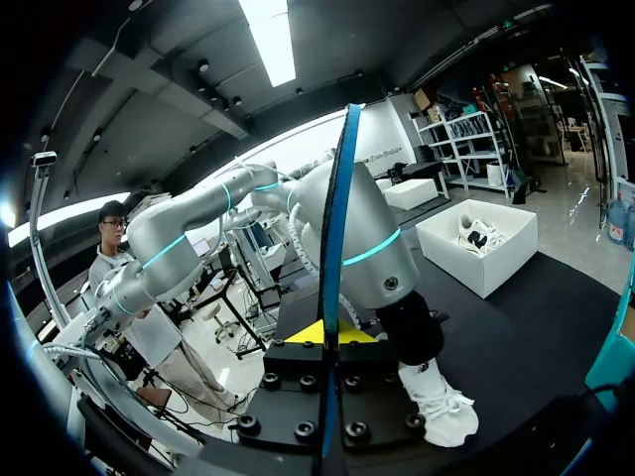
Can you tell how far pixel 472,194 is from the camera? A rough figure will do.
3.1 m
When you look at this picture and think about how far things are from the camera, which would you say is nearer, pixel 397,138 or pixel 453,105?
pixel 453,105
Between pixel 197,241 and pixel 259,359, what's closest to the camera?
pixel 259,359
Find the depth of pixel 437,119. A rough figure will do.
3.5 m
Could you estimate how far pixel 237,243 is from the camera? A rough figure will do.
2.0 m
